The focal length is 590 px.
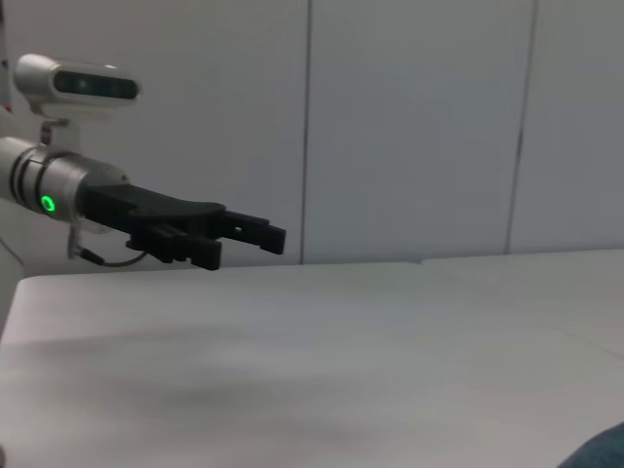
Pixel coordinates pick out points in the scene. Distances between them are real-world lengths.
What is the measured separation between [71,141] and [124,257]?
0.37m

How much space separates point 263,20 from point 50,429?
59.2 cm

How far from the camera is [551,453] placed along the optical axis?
0.43 m

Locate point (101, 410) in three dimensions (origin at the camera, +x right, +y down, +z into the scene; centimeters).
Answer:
(-16.6, 13.5, 45.7)

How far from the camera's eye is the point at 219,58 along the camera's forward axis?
0.81 metres

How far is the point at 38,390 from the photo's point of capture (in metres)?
0.48

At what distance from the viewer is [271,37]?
2.698 ft

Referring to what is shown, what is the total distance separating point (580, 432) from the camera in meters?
0.46

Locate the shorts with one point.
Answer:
[604, 453]

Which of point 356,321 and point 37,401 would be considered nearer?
point 37,401

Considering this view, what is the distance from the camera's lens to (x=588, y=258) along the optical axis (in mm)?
1082

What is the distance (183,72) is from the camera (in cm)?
80.0

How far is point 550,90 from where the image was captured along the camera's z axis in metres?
0.99

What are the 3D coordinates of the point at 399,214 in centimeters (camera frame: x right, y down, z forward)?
(13.2, -3.4, 96.6)

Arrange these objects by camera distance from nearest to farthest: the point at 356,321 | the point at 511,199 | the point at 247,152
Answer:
the point at 356,321 → the point at 247,152 → the point at 511,199

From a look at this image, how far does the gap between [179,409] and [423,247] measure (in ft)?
2.04

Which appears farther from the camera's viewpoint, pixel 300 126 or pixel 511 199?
pixel 511 199

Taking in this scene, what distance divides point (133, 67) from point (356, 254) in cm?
43.5
